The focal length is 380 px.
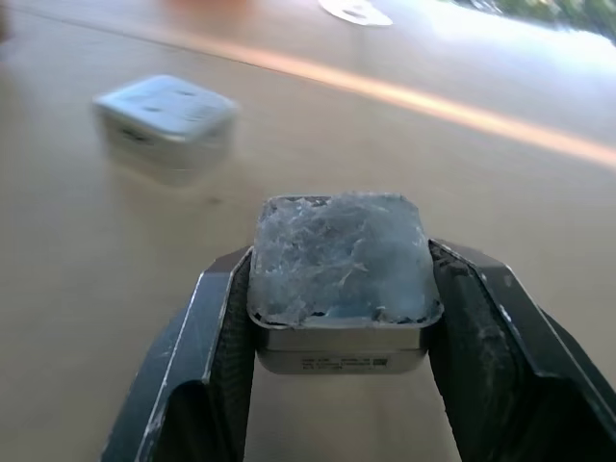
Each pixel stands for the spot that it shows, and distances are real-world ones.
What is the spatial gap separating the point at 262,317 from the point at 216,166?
0.099m

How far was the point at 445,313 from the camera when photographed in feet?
0.256

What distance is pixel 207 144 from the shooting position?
152mm

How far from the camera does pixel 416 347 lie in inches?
3.14

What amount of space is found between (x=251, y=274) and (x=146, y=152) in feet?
0.310

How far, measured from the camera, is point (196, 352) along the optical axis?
2.37 inches

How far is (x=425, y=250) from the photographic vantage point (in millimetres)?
88

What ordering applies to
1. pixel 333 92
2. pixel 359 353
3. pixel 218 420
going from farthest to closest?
pixel 333 92 > pixel 359 353 > pixel 218 420

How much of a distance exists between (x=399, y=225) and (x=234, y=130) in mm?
116

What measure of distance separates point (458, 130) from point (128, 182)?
188 millimetres

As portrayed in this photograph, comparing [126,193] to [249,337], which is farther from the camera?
[126,193]

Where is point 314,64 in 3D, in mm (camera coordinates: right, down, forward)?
(7, -116, 266)

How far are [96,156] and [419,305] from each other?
13.9cm

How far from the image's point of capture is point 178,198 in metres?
0.144

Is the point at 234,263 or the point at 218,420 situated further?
the point at 234,263

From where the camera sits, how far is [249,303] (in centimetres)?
7.9

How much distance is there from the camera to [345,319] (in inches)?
2.97

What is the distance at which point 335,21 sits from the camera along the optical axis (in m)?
0.360

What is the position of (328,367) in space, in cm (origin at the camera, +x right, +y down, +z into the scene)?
(0.6, 3.1, 8.5)

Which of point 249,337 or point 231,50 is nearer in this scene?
point 249,337

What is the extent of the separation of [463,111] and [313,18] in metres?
0.185

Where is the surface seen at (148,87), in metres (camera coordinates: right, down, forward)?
(-0.066, -0.061, 0.160)

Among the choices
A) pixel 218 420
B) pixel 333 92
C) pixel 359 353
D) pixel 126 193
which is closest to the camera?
pixel 218 420
